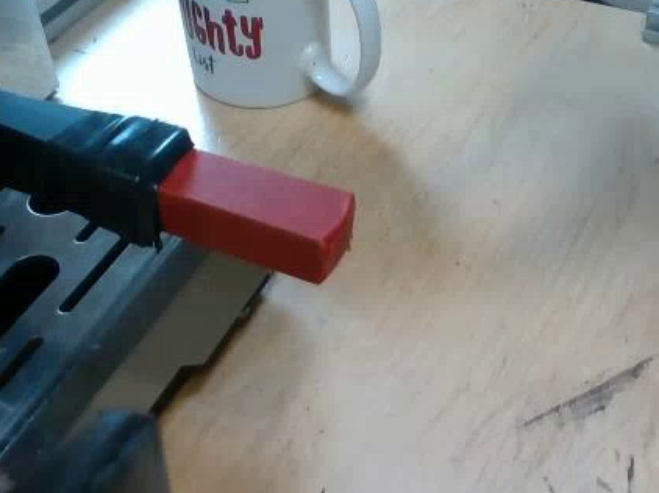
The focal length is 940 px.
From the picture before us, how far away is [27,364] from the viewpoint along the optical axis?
328mm

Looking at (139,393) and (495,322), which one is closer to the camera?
(139,393)

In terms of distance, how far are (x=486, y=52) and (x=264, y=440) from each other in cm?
30.1

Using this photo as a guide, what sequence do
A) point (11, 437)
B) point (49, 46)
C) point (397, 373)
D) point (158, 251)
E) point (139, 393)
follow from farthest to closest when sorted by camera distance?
point (49, 46), point (397, 373), point (158, 251), point (139, 393), point (11, 437)

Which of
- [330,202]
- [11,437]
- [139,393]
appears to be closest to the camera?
[330,202]

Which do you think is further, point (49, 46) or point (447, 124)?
point (49, 46)

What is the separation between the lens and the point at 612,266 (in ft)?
1.413

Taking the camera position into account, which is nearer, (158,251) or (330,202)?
(330,202)

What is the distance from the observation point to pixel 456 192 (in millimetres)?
473

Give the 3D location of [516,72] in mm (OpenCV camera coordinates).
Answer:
(109, -102, 550)

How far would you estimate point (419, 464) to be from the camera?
1.169 ft

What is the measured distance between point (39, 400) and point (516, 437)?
174 mm

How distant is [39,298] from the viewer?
13.71 inches

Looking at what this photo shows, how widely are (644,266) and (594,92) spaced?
0.466 ft

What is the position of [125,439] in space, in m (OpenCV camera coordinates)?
(-0.023, 0.022, 0.108)

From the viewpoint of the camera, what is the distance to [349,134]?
0.512 meters

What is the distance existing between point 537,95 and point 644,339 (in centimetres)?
18.5

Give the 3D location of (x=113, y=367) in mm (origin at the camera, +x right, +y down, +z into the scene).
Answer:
(-74, 42, 331)

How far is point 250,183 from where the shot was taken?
24.0 cm

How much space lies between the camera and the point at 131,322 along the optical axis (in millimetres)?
343

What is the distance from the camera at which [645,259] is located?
432 millimetres

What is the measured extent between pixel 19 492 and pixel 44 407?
22.8 centimetres

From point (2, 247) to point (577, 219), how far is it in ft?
0.847
